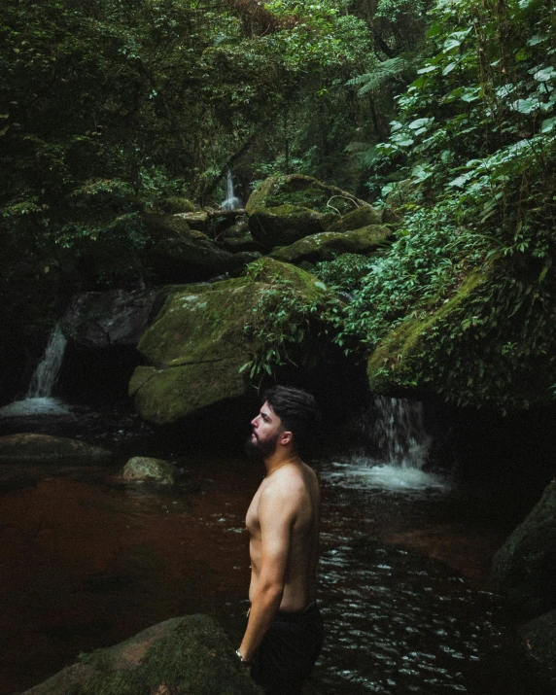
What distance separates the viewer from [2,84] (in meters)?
8.30

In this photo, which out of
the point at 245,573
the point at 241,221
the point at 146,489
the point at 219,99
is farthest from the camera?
the point at 241,221

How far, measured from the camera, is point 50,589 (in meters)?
4.62

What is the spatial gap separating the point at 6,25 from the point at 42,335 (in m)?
5.81

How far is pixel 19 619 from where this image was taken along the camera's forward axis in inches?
165

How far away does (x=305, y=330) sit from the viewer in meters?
8.23

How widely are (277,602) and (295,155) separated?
832 inches

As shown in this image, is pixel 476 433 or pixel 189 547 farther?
pixel 476 433

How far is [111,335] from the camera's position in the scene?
35.9 ft

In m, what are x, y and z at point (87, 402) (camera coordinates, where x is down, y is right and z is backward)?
(1.08, -3.72, -11.79)

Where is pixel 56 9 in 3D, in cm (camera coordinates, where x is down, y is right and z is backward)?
(-485, -317, -864)

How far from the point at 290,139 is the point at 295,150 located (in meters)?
1.30

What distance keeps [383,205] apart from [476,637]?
9492mm

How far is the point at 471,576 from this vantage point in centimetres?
510

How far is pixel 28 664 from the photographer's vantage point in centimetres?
366

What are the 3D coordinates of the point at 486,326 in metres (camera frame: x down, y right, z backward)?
(-0.20, 1.93, -5.57)

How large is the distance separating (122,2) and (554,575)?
1007cm

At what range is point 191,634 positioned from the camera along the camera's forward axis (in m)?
2.30

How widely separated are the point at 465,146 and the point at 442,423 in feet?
11.4

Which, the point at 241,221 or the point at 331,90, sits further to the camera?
the point at 331,90

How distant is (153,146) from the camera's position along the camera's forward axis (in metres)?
10.3

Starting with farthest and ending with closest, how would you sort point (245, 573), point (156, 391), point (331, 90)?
1. point (331, 90)
2. point (156, 391)
3. point (245, 573)

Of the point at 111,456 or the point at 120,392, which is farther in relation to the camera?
the point at 120,392
